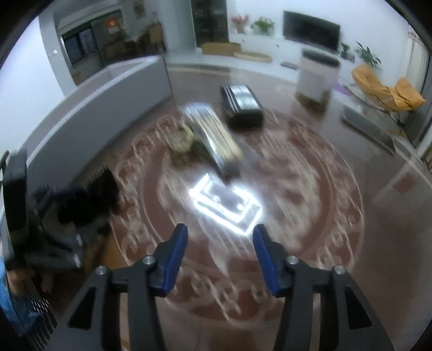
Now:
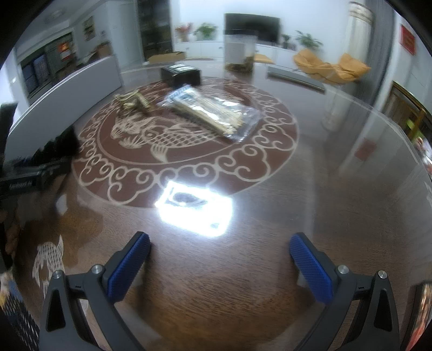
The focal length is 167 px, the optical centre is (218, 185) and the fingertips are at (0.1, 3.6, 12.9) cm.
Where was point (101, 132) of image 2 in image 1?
[145, 185]
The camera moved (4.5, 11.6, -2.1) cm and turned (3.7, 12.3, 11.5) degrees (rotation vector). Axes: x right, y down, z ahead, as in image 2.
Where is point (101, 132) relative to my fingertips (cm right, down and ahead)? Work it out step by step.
Same point in image 1: (145, 185)
Lens distortion: too large to triangulate
Depth by eye ≈ 20.4 cm
Right of the camera ≈ -18.3 cm
Down from the camera ≈ -8.2 cm
From the fingertips = (right, down, depth) − fingertips = (-18.3, -8.2, 20.4) − (0.1, 3.6, 12.9) = (-18.4, -11.8, 7.5) cm
Would closing now pinch that exact spot? no
